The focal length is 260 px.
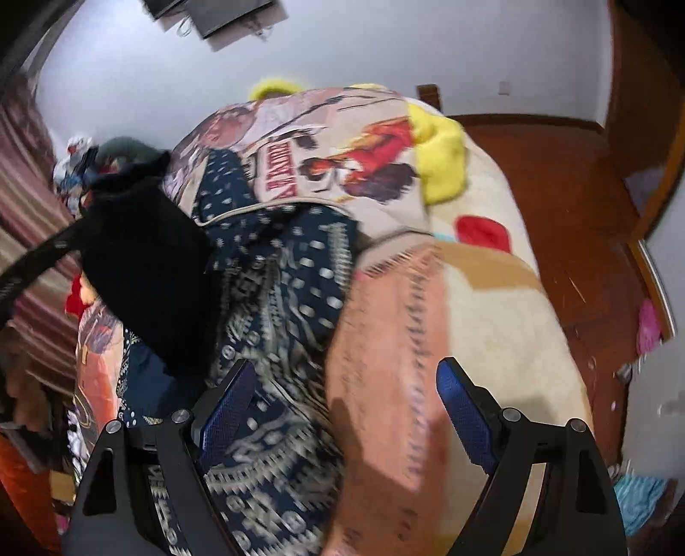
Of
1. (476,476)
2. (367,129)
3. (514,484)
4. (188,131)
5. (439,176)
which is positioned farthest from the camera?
(188,131)

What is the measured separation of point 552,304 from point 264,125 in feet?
3.236

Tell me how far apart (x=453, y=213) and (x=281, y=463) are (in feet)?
1.078

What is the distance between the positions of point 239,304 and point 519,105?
178.6 cm

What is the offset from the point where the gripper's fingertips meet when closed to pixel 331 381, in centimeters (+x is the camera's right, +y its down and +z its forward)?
(-1.1, 3.0, 5.3)

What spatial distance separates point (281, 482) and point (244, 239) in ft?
0.784

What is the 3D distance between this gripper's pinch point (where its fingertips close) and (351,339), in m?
0.060

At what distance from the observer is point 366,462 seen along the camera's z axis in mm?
142

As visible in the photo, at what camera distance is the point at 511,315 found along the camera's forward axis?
6.67 inches

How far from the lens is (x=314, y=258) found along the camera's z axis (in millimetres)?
228

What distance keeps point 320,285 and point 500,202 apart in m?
0.300

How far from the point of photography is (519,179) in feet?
3.050

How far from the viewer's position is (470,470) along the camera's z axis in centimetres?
11.8

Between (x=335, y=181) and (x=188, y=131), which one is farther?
(x=188, y=131)

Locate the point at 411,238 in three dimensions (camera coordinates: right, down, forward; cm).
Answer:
(5.5, -4.3, 21.3)

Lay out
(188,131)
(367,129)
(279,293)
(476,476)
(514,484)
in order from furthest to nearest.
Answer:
(188,131) > (367,129) > (279,293) > (476,476) > (514,484)

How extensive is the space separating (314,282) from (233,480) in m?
0.174

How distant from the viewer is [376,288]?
0.199 meters

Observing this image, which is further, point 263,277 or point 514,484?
point 263,277

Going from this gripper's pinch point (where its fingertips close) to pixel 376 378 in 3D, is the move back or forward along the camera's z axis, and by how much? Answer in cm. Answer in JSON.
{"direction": "forward", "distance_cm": 3.9}

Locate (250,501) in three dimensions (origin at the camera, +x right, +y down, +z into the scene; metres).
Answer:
(-0.064, 0.145, 0.126)

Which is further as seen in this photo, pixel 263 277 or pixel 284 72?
pixel 284 72

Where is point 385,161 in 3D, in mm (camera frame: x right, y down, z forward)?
(52, -166, 311)

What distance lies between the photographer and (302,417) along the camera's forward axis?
16.5 centimetres

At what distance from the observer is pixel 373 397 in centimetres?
16.3

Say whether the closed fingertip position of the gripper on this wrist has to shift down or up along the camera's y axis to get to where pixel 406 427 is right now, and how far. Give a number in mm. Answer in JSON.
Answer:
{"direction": "down", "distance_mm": 50}

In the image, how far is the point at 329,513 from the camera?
0.115 m
